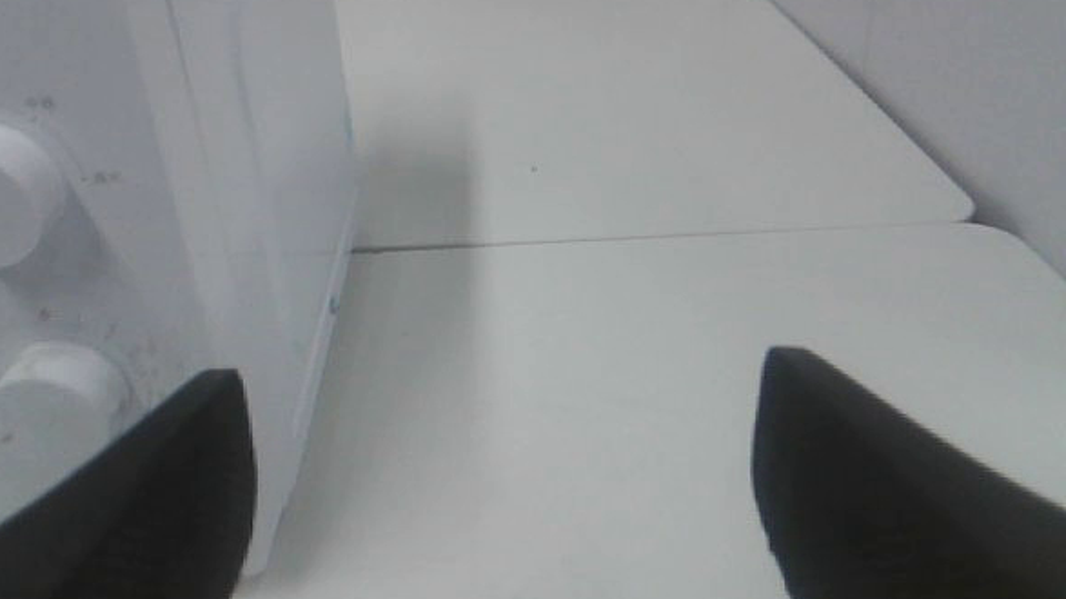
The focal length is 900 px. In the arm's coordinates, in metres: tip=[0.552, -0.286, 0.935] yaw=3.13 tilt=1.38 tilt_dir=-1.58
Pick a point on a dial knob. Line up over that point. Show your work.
Dial knob: at (62, 400)
Going straight down, the gripper lands: below the image
Error right in the image: about -0.121 m
Error up in the image: about 0.111 m
Image right, in the arm's axes = (cos(yaw), sin(yaw)) = (cos(3.13), sin(3.13)) = (-1.000, 0.012)
Image up, in the arm's axes = (-sin(yaw), cos(yaw)) = (-0.012, -1.000)
Move = error right * image right + error up * image up = -0.121 * (-1.000, 0.012) + 0.111 * (-0.012, -1.000) = (0.120, -0.112) m
New position = tip + move = (0.552, -0.286) + (0.120, -0.112) = (0.672, -0.398) m
Distance to move = sqrt(0.120^2 + (-0.112)^2) = 0.164 m
Lined up already (within 0.02 m)? 0.164 >= 0.02, so no
